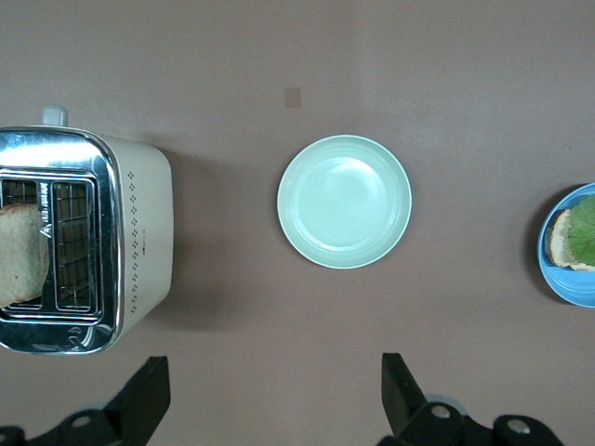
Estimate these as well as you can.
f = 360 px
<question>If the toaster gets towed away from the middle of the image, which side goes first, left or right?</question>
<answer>left</answer>
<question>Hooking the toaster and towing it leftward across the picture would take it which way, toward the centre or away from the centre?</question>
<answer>away from the centre</answer>
